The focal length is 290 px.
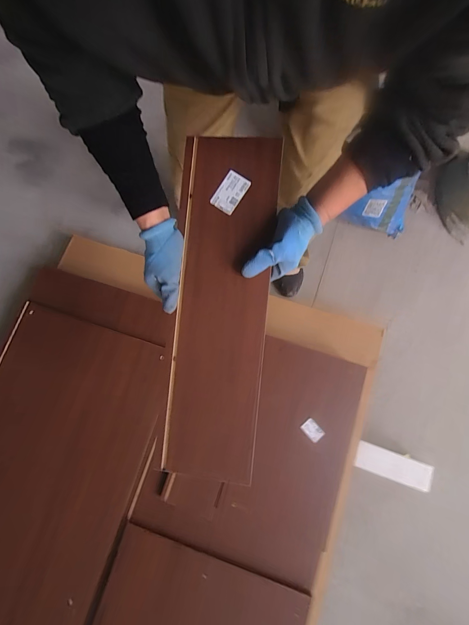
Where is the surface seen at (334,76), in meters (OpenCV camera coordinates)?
(0.094, -0.223, 0.271)

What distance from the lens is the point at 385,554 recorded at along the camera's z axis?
1.116 m

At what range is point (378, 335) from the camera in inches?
40.50

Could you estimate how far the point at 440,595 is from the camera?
1.069 metres

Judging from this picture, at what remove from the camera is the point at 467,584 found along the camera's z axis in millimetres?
1073

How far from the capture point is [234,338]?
45.7cm

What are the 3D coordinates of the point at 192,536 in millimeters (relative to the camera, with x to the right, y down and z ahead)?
(-127, 679, 886)

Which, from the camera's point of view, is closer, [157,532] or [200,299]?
[200,299]

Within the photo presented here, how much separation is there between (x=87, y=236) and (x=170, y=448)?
1130 millimetres

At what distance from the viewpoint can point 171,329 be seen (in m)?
0.996

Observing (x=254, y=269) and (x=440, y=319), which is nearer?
(x=254, y=269)

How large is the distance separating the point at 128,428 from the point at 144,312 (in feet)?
1.231

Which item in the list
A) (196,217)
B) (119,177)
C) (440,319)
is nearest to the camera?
(119,177)

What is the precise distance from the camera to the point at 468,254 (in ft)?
3.860

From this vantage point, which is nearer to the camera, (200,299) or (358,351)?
(200,299)

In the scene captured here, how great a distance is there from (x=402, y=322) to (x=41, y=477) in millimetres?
1312

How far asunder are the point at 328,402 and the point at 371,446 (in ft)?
1.046

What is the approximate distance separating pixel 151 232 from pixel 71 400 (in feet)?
2.405

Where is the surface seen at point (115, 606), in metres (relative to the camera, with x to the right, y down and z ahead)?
(-0.327, 0.805, 0.802)

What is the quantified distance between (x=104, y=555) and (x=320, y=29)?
1.213 metres

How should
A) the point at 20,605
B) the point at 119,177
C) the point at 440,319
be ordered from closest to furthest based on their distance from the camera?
the point at 119,177, the point at 20,605, the point at 440,319

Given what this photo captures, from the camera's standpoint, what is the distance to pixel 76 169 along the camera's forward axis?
50.97 inches

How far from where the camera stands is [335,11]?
0.205 m
